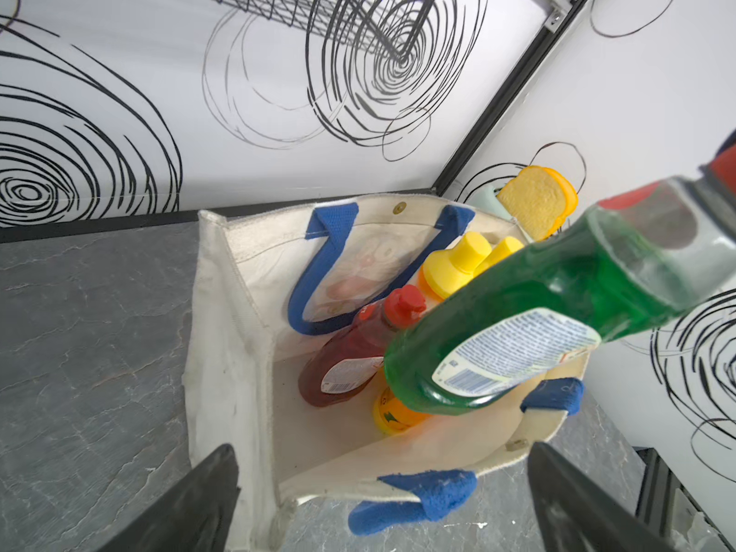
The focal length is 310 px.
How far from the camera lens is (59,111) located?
0.323 metres

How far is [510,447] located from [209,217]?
0.746 ft

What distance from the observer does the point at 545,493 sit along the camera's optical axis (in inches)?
3.18

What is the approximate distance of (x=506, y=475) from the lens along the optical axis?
43.4 centimetres

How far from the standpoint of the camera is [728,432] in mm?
518

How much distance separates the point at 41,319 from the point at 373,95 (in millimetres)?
496

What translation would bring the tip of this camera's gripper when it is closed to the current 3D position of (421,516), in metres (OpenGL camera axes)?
(0.022, -0.058, -0.052)

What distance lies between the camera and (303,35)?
15.23 inches

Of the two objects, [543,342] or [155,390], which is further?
[155,390]

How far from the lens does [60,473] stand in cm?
26.1

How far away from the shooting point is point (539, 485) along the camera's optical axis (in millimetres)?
84

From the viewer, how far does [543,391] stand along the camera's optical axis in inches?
9.37

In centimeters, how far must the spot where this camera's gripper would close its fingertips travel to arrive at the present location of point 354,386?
26.3

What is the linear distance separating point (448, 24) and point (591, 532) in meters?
0.595

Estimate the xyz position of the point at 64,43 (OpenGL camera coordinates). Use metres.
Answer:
(-0.271, 0.195, -0.292)

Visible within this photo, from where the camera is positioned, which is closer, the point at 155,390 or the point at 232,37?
the point at 155,390

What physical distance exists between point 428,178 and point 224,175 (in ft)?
1.673

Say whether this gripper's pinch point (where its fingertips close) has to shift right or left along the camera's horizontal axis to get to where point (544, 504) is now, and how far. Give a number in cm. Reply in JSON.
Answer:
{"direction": "right", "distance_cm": 4.4}

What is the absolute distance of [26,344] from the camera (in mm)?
298

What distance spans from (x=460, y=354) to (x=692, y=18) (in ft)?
2.258

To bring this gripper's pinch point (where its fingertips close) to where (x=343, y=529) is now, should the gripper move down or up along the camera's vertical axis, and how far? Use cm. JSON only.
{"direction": "down", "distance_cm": 19.4}

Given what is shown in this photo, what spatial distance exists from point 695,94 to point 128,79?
78.8 cm

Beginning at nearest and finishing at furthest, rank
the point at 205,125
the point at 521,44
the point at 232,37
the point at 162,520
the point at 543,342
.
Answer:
1. the point at 162,520
2. the point at 543,342
3. the point at 232,37
4. the point at 205,125
5. the point at 521,44

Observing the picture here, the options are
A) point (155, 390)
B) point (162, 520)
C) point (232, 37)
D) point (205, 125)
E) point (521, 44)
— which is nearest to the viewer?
point (162, 520)

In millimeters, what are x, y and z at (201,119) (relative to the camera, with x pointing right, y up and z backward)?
(-208, 184, -401)

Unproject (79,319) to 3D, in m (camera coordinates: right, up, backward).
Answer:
(-0.291, -0.041, -0.326)

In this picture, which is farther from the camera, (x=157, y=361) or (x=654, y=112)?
(x=654, y=112)
